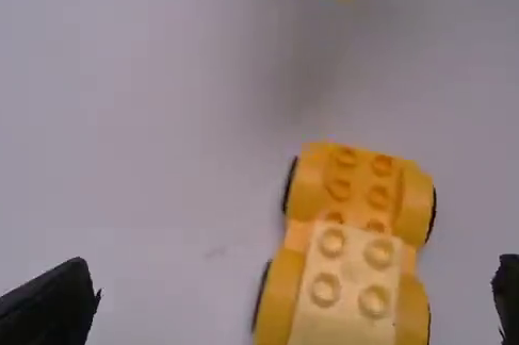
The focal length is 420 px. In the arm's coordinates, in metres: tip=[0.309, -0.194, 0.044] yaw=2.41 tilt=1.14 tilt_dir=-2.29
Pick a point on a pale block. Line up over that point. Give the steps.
Pale block: at (347, 329)
Where the gripper would land: (299, 328)
Gap right in the image ≈ 0.016 m
Gap up in the image ≈ -0.001 m
Image right, in the arm's axes = (cos(yaw), sin(yaw)) = (cos(2.41), sin(2.41)) = (-0.744, 0.668)
Image up, in the arm's axes = (-sin(yaw), cos(yaw)) = (-0.668, -0.744)
Move = gap right × image right + gap up × image up = 0.016 × (-0.744, 0.668) + (-0.001) × (-0.668, -0.744) = (-0.011, 0.011) m
Goal = tip + move = (0.309, -0.194) + (-0.011, 0.011) = (0.298, -0.183) m
Distance to move = √((-0.011)² + 0.011²) = 0.016 m
Lined up before moving (within 0.02 m)? 0.016 < 0.02, so yes
